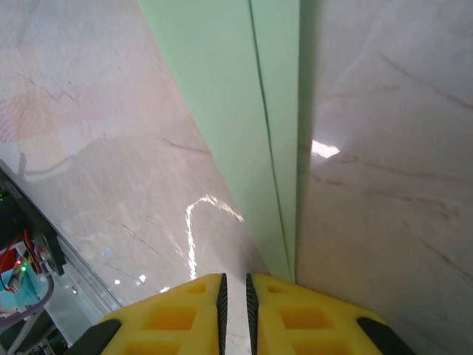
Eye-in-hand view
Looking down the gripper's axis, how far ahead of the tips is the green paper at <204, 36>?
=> 0.8 cm
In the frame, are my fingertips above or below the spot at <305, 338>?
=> Above
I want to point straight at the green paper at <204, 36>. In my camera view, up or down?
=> Up
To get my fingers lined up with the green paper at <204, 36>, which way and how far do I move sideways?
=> Left by 0.8 cm
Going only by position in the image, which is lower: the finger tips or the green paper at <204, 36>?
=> The finger tips
